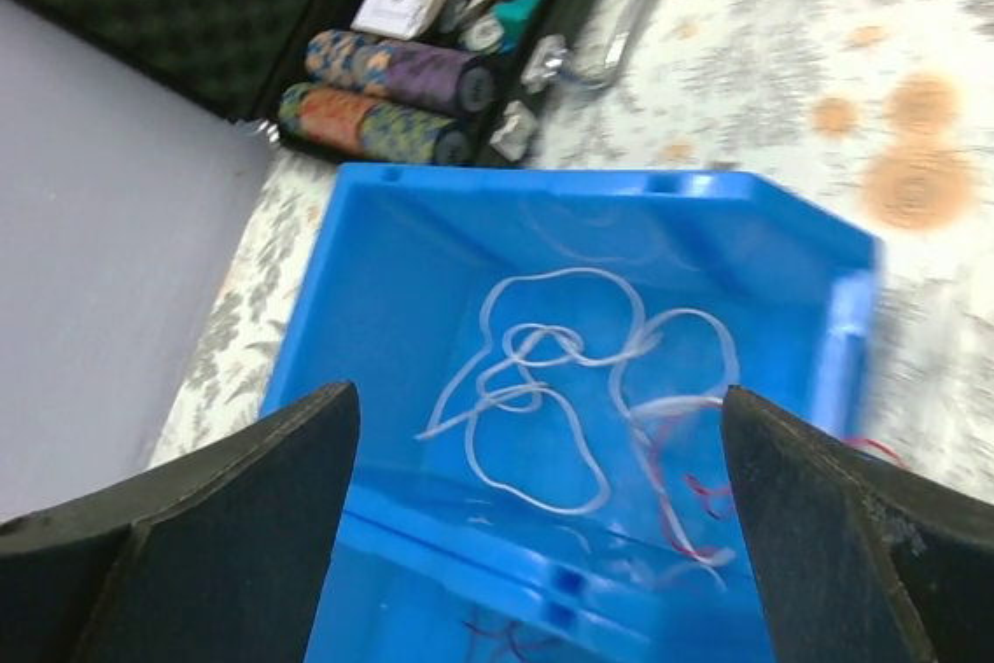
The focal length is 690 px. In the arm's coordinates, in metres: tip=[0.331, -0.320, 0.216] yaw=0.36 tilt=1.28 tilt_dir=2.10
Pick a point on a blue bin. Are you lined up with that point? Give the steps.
Blue bin: at (662, 637)
Where the gripper would land if it went straight down: (745, 491)
Error right in the picture ≈ -0.004 m
Error up in the picture ≈ -0.054 m
Picture right, in the arm's axes = (cos(yaw), sin(yaw)) = (cos(0.36), sin(0.36)) = (0.936, 0.352)
Picture up, in the arm's axes = (-sin(yaw), cos(yaw)) = (-0.352, 0.936)
Move = error right · picture right + error up · picture up = -0.004 · (0.936, 0.352) + (-0.054) · (-0.352, 0.936) = (0.015, -0.052) m
Target = tip + move = (0.331, -0.320) + (0.015, -0.052) = (0.346, -0.372) m
Length of the move = √(0.015² + (-0.052)²) = 0.054 m
Lined up (within 0.02 m)? 0.054 ≥ 0.02, so no
